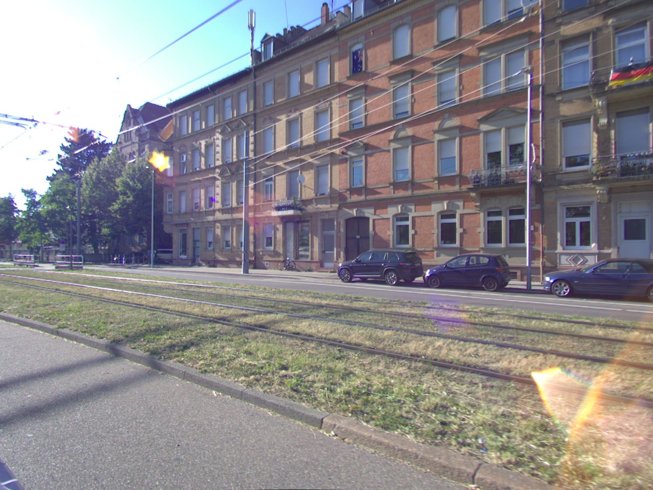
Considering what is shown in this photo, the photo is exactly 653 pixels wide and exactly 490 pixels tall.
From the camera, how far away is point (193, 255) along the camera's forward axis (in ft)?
126

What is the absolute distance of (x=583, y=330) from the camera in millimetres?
7240

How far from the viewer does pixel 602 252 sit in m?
18.5

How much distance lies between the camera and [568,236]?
19.7m

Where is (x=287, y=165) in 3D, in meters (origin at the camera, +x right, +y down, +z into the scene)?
(-2.93, -5.78, 30.22)

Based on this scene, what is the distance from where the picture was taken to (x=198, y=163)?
3794cm

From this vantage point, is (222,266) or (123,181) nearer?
(222,266)

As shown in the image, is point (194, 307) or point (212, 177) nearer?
point (194, 307)

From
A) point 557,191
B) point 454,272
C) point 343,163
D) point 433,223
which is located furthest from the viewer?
point 343,163

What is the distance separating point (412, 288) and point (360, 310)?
1043cm

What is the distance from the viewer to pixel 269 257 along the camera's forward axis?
31.5 m

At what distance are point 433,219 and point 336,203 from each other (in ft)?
22.7

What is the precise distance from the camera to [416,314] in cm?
884

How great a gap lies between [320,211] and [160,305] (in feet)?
62.3

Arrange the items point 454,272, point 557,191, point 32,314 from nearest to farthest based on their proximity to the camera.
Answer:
point 32,314
point 454,272
point 557,191

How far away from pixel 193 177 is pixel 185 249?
682cm

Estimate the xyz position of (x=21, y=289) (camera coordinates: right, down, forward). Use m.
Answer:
(-11.22, 1.58, 14.23)

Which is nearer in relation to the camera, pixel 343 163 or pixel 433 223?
pixel 433 223

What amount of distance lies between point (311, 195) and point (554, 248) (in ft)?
50.0

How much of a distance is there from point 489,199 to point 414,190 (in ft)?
13.8

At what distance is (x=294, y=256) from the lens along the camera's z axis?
2990 centimetres

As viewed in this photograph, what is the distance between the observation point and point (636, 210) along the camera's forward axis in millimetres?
18448

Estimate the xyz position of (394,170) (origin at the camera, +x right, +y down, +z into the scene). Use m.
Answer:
(4.09, -4.39, 25.00)
